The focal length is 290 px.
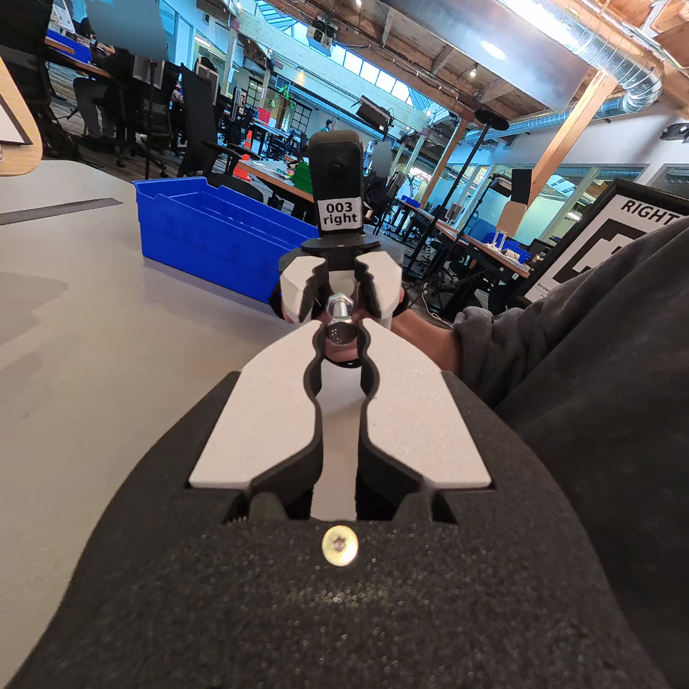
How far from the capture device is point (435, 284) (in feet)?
12.18

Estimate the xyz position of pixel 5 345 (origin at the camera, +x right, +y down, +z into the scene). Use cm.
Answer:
(-28.5, 0.0, 24.3)

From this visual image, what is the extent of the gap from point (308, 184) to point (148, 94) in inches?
91.16

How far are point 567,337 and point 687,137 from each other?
508.5cm

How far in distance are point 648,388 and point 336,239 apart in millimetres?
319

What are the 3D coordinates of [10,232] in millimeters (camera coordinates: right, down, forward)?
(-417, -140, 360)

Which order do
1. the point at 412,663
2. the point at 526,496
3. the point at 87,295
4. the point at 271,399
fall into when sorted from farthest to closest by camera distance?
the point at 87,295 > the point at 271,399 > the point at 526,496 > the point at 412,663

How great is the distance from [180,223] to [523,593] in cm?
48.4

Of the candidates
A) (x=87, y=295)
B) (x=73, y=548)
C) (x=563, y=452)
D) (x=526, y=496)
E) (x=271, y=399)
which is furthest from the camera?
(x=87, y=295)

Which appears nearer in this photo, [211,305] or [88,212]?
[211,305]

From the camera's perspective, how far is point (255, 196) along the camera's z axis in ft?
7.21

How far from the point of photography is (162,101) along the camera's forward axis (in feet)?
9.24

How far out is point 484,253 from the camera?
2620 mm

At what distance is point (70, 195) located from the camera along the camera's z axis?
0.50 m

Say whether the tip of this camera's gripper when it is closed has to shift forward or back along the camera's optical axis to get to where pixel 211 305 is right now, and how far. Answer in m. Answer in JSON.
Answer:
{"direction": "forward", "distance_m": 0.265}

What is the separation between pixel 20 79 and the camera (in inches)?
76.76

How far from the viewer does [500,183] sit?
2547 millimetres

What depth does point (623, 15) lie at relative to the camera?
2.85 meters

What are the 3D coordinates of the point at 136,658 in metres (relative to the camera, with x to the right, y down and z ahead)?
(-0.027, 0.041, 0.038)

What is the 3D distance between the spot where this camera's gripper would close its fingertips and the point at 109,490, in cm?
19.6

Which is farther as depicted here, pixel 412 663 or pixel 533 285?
pixel 533 285

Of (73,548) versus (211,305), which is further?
(211,305)

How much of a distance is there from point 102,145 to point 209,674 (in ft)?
14.73

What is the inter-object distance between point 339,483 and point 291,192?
1702 mm

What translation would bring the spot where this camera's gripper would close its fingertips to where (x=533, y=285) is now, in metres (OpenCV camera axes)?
(0.475, -0.139, 0.583)

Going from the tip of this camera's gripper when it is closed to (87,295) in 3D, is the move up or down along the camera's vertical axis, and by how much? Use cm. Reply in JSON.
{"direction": "up", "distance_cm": 4.6}

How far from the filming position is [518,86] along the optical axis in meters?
3.50
